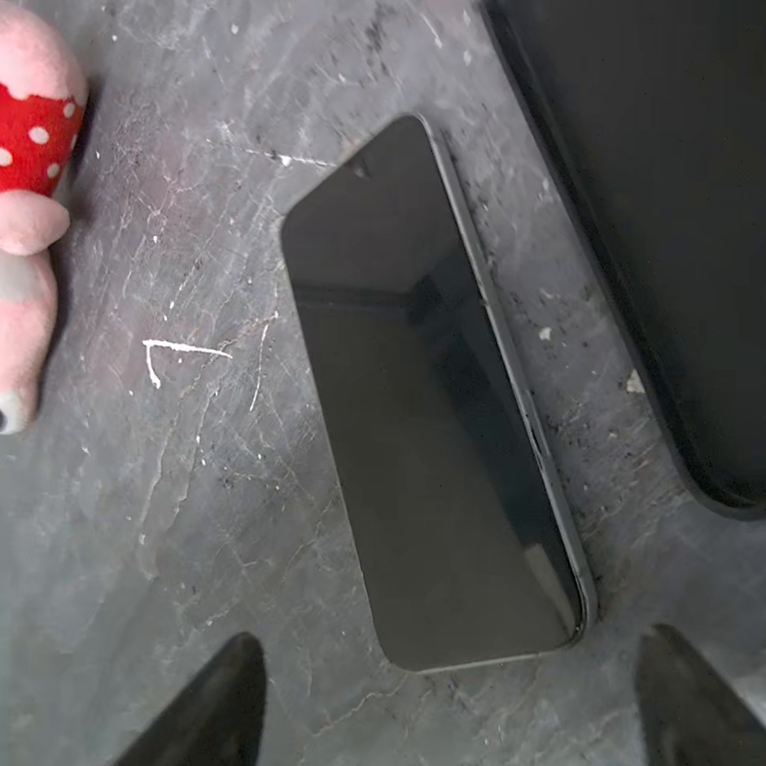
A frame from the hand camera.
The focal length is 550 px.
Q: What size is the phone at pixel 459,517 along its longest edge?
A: 15.7 centimeters
